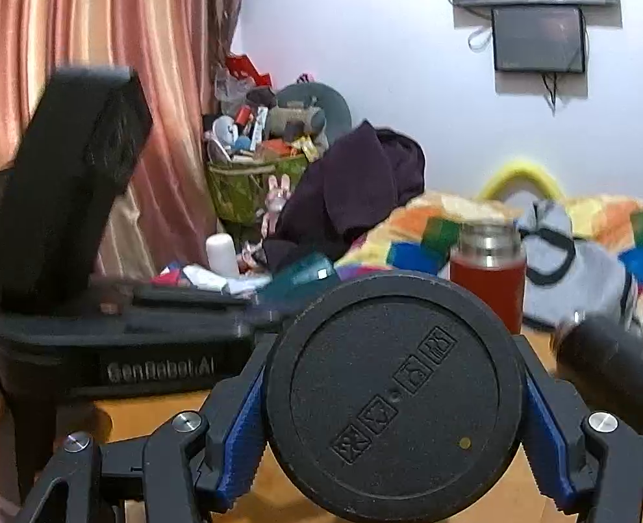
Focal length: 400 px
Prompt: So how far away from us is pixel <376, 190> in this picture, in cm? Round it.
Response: ~106 cm.

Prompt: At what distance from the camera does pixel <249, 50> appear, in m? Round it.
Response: ~2.25 m.

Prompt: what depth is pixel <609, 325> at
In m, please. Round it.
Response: ~0.24 m.

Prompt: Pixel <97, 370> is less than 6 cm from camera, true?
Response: No.

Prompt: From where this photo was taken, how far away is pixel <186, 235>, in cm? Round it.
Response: ~199 cm.

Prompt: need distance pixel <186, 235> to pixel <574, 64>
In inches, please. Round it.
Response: ~78 in.

